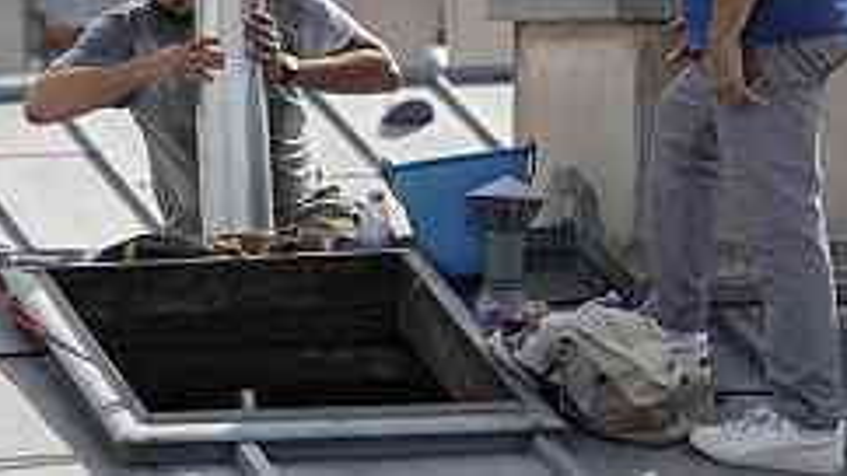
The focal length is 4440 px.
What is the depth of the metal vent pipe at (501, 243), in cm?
1085.2
